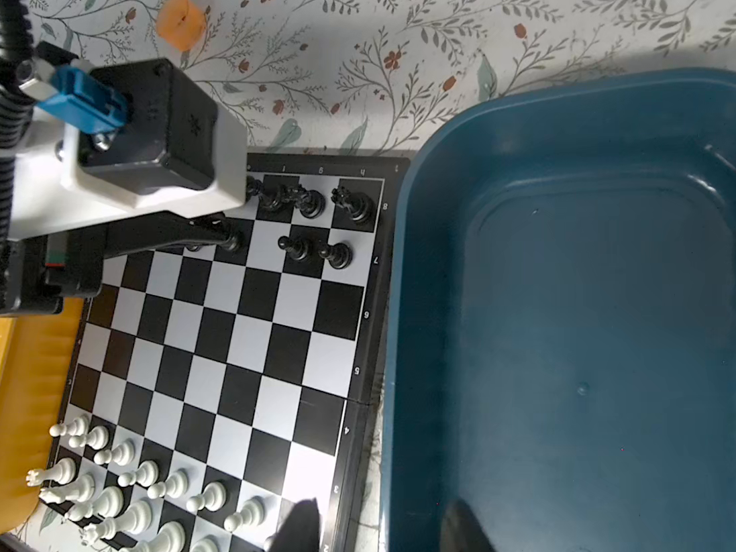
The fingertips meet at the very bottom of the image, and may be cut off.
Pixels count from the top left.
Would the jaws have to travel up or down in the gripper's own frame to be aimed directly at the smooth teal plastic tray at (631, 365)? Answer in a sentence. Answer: Move down.
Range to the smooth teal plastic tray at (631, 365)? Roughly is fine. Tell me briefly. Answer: About 9 inches.
